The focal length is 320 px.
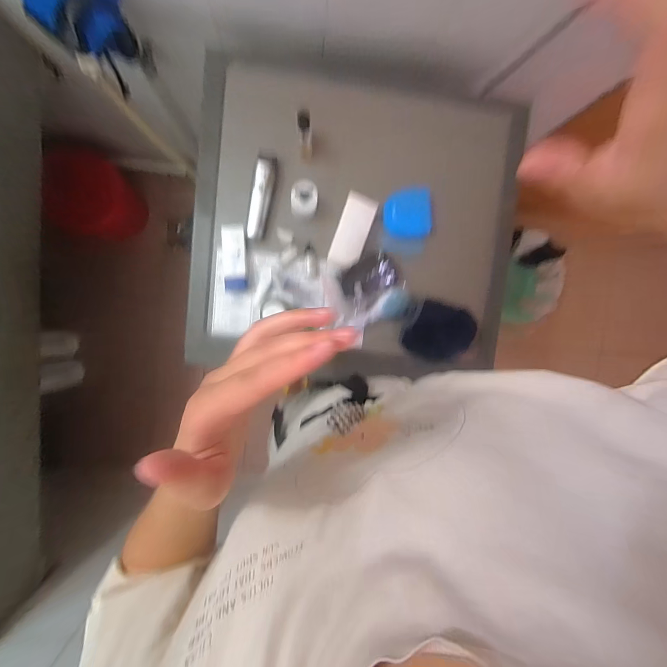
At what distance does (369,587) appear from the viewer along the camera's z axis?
0.657 feet

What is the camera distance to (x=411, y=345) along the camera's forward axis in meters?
0.586

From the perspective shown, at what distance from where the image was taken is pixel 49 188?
1038 millimetres

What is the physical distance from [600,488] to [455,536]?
10.0 centimetres

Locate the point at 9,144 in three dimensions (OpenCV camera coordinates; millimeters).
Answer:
(-655, -382, 653)

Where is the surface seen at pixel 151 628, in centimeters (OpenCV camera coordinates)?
(-14.0, 22.6, 24.8)

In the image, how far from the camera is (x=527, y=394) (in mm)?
297

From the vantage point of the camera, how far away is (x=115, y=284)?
4.516 ft

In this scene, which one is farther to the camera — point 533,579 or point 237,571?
point 237,571

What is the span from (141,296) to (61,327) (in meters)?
0.336

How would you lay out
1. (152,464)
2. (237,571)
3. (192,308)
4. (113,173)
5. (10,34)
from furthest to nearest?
(113,173) > (10,34) > (192,308) > (237,571) > (152,464)

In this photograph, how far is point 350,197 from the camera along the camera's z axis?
0.559m

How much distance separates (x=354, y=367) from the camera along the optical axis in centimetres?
61.2

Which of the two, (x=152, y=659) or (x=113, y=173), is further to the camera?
(x=113, y=173)

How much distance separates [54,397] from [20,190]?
2.626 feet

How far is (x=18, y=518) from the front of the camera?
0.722m

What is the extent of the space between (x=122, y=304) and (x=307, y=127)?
50.23 inches

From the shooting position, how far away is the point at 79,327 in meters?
1.286

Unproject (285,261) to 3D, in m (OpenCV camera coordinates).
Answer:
(-0.085, -0.129, 0.579)

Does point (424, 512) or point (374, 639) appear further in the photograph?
point (424, 512)

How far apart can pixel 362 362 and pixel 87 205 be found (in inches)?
48.19

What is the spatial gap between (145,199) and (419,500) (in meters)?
1.550

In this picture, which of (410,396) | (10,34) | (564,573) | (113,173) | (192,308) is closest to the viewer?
(564,573)
